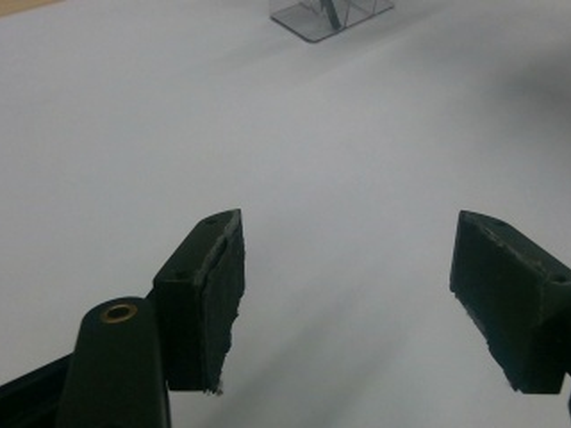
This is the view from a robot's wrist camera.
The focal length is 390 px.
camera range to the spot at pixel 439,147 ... 27.3 cm
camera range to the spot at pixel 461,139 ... 27.8 cm
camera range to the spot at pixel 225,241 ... 8.7 cm
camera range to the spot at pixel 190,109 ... 28.0 cm
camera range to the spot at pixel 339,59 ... 32.7 cm
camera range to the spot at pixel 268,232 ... 22.4 cm
